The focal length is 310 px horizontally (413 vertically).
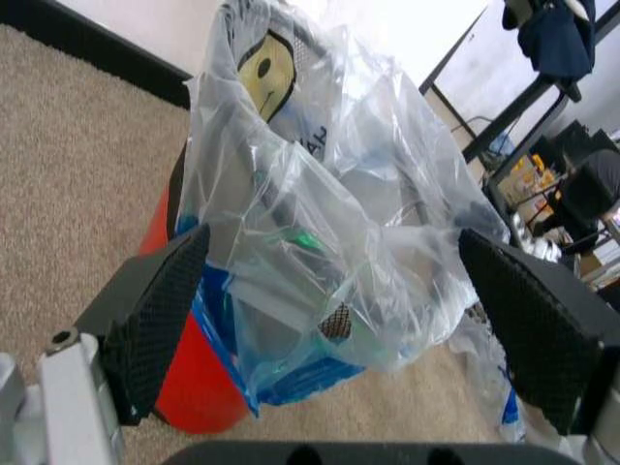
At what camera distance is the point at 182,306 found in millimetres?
102

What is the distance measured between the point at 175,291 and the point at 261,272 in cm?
7.1

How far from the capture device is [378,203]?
0.32m

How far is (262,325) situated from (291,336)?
0.062ft

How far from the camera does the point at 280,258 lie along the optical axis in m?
0.16

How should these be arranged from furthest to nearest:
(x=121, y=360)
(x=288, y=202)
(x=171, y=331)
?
(x=288, y=202)
(x=171, y=331)
(x=121, y=360)

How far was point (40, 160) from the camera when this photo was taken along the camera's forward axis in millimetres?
347

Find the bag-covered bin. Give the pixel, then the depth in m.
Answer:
[189, 383], 0.268 m

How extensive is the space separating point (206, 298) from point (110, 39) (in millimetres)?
399

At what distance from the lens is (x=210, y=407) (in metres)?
0.29

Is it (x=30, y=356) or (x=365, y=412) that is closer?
(x=30, y=356)

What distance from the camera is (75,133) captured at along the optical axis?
0.39 meters

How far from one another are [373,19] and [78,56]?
46.6 cm

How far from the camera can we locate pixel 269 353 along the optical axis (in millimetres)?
188

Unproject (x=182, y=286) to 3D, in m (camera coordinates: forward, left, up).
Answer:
(0.101, 0.041, -0.012)

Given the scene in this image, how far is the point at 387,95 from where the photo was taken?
0.32 metres

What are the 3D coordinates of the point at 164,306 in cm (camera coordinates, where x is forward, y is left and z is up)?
(8.9, 4.1, -1.5)

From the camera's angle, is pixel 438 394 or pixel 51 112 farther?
pixel 438 394
